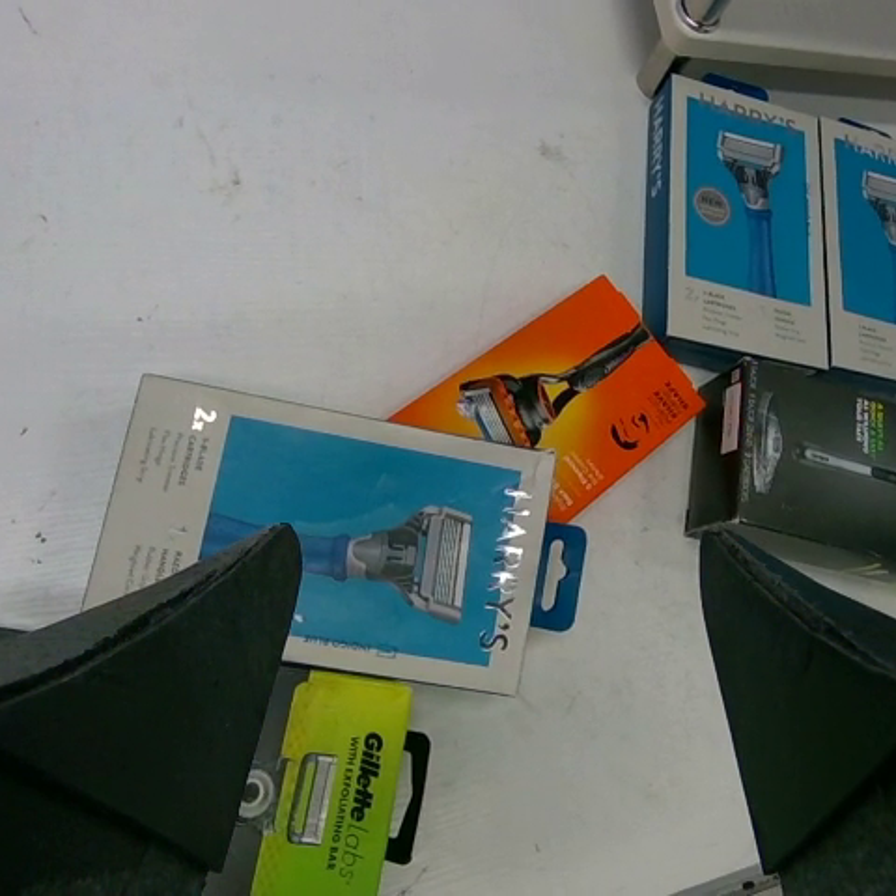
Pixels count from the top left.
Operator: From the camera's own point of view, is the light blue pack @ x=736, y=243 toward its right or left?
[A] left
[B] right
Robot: B
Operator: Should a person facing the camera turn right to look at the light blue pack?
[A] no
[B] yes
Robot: A
